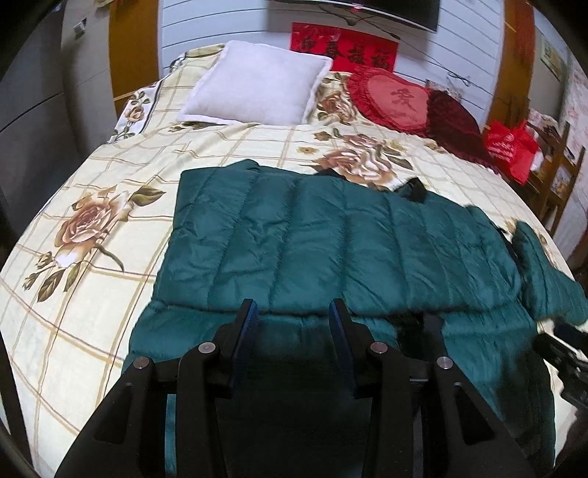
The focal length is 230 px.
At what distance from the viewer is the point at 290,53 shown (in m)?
0.566

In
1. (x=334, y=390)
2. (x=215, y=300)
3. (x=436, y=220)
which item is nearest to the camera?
(x=334, y=390)

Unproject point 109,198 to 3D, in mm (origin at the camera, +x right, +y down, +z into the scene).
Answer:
(-333, -87, 300)

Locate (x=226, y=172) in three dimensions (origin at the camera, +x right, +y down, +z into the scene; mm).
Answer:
(-76, -83, 238)

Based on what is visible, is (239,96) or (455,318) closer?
(455,318)

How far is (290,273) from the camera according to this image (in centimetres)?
16.6

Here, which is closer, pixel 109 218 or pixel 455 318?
pixel 455 318

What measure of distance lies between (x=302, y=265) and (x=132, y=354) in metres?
0.156

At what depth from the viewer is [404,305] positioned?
15.4 centimetres

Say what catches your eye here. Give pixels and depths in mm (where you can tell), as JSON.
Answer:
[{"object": "bed", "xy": [91, 293]}, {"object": "red bag", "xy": [511, 146]}, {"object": "white pillow", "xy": [257, 88], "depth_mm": 541}, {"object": "dark red cushion", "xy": [456, 124], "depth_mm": 771}, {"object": "red heart cushion", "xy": [393, 99], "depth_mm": 754}]

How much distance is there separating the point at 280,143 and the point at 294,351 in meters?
0.437

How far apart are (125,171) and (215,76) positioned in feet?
1.394

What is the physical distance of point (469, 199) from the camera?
0.382m

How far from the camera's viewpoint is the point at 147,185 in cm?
31.8

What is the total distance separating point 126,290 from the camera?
193 millimetres

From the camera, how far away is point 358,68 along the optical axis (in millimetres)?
750

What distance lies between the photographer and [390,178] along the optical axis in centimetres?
39.1

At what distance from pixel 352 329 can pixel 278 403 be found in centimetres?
7.6
